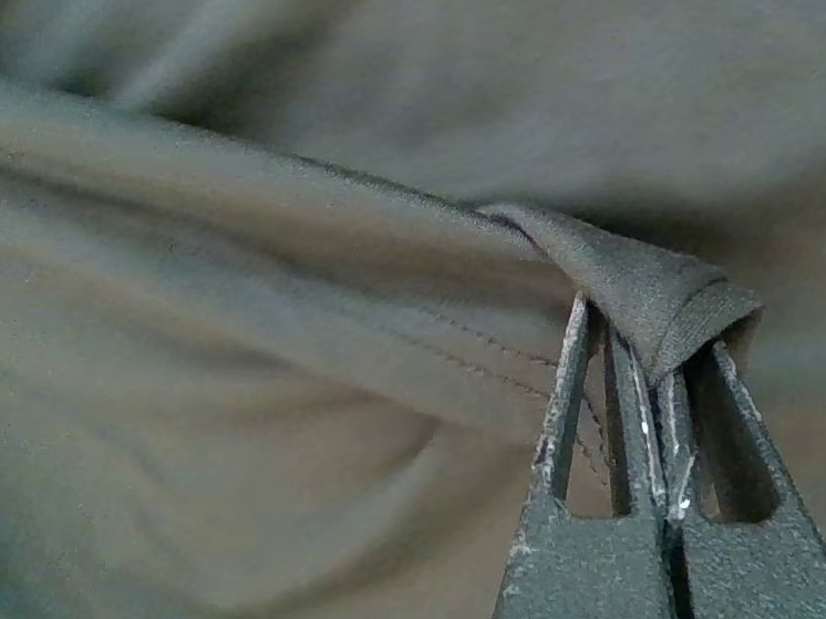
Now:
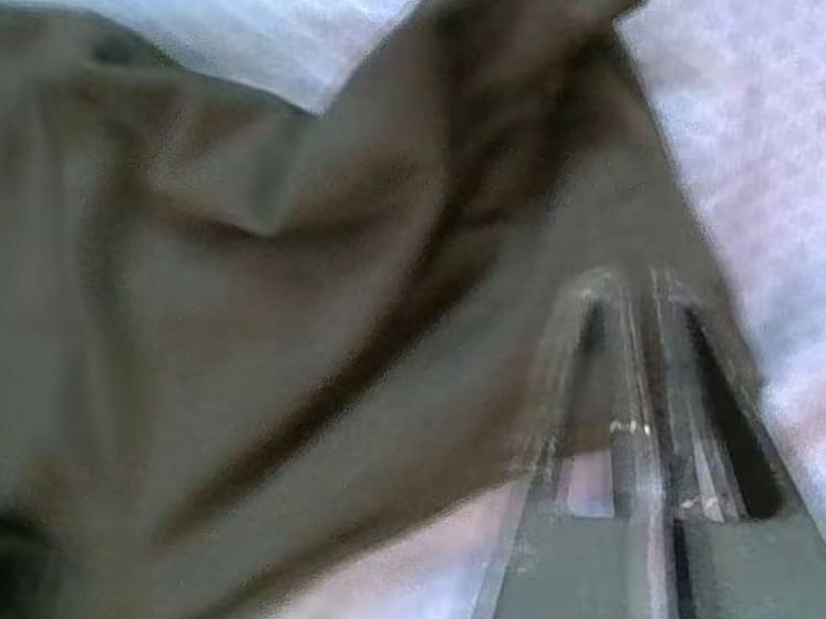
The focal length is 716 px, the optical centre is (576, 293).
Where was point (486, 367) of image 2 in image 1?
out of view
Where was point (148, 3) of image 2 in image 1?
out of view
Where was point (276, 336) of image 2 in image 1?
out of view
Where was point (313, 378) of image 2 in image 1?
out of view
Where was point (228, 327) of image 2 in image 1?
out of view
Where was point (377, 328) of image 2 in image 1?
out of view
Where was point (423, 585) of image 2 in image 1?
out of view
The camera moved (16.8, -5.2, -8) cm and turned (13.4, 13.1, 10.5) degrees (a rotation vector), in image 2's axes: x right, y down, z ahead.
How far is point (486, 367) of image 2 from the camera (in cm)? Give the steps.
In image 1: out of view, so can't triangulate
Depth ≈ 18.1 cm
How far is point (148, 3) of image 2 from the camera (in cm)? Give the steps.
In image 1: out of view, so can't triangulate
Depth ≈ 20.7 cm
